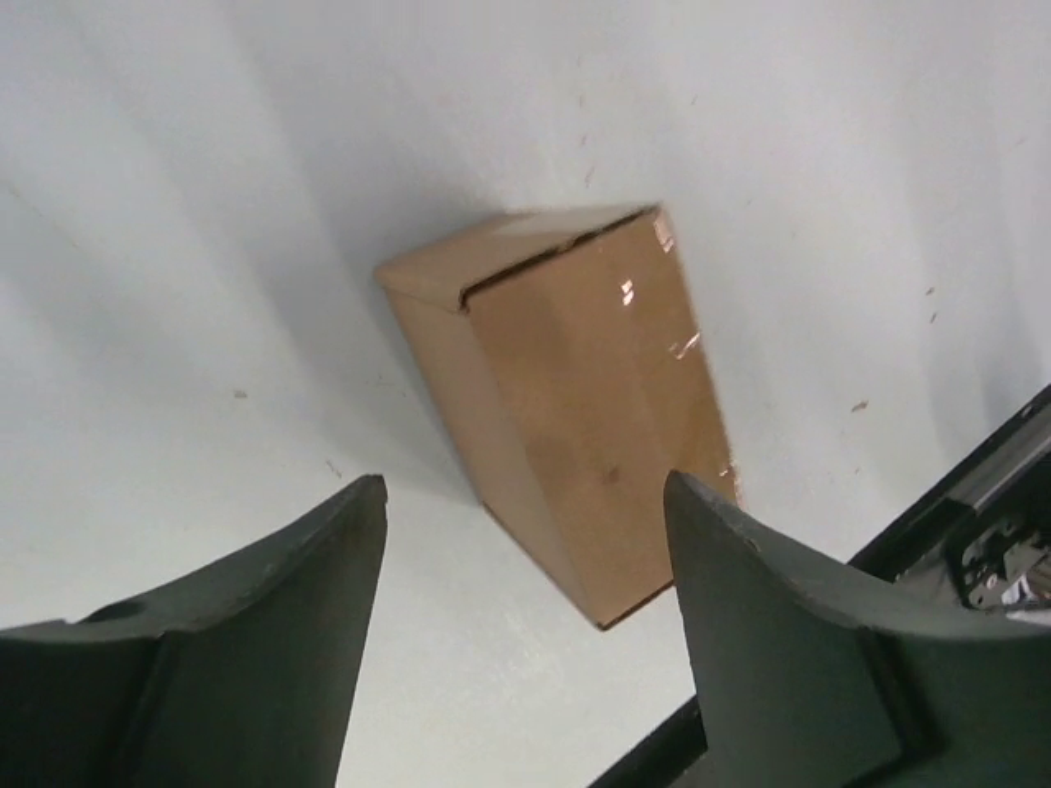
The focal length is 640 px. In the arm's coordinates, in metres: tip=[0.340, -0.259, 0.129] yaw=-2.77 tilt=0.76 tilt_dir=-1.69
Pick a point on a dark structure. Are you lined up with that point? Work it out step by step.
Dark structure: at (986, 511)
Going straight down, the gripper lands at: (406, 383)
Gap right in the picture ≈ 0.396 m
Gap up in the picture ≈ -0.126 m
Picture right, in the arm's axes = (cos(yaw), sin(yaw)) = (cos(-2.77), sin(-2.77)) = (-0.932, -0.363)
Picture up, in the arm's axes = (-sin(yaw), cos(yaw)) = (0.363, -0.932)
Move = gap right · picture right + gap up · picture up = 0.396 · (-0.932, -0.363) + (-0.126) · (0.363, -0.932) = (-0.415, -0.026) m
Target = tip + move = (0.340, -0.259) + (-0.415, -0.026) = (-0.075, -0.285) m
Length of the move = √((-0.415)² + (-0.026)²) = 0.416 m
Lined up (within 0.02 m)? 0.416 ≥ 0.02, so no
